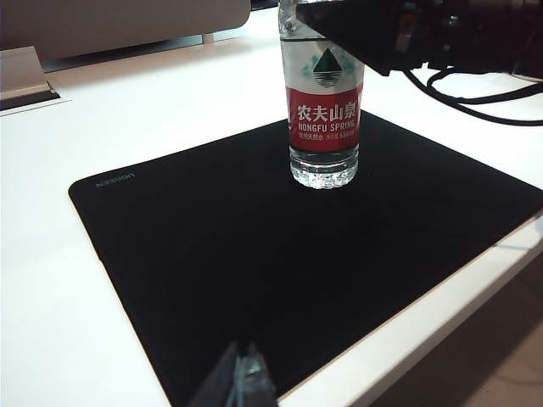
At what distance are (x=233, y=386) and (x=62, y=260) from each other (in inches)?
10.10

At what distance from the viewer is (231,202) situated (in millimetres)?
346

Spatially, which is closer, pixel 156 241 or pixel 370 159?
pixel 156 241

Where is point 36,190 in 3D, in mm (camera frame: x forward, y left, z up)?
(369, 230, 14)

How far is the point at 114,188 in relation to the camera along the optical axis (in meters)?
0.363

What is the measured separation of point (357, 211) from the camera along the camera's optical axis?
0.334m

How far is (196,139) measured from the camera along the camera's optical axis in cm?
45.1

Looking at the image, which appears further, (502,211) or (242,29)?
(242,29)

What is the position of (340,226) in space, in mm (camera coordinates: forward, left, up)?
(318, -51, -18)

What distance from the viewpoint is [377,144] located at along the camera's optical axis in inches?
17.03

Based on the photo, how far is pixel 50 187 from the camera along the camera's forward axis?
371 millimetres

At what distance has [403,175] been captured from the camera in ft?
1.249

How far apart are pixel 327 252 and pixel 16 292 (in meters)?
0.222

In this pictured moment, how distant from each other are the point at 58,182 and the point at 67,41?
379 mm

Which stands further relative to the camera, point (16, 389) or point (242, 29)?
point (242, 29)

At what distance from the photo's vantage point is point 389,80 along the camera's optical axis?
61.3 centimetres

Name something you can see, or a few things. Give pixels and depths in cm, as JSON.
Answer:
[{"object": "bottle", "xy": [324, 109], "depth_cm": 30.3}]

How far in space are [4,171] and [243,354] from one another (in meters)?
0.335
